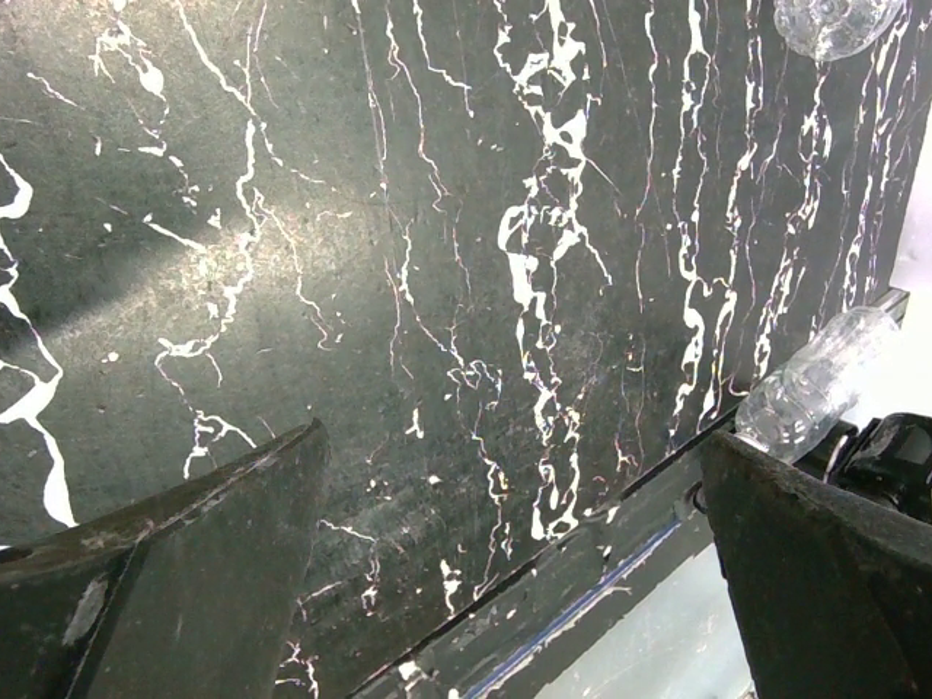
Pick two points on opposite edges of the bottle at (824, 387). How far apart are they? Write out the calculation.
Physical size ≈ 6.0 cm
Opposite edges: (793, 356), (847, 409)
Apparent size = √((847 - 793)² + (409 - 356)²) = 76 px
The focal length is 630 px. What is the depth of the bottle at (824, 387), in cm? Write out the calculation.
Depth = focal length · physical size / apparent size = 630 · 6.0 / 76 = 49.7 cm
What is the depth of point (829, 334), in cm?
54.9
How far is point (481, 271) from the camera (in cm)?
27.8
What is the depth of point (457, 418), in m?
0.298
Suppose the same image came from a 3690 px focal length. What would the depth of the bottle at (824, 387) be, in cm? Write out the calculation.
Depth = focal length · physical size / apparent size = 3690 · 6.0 / 76 = 291.3 cm
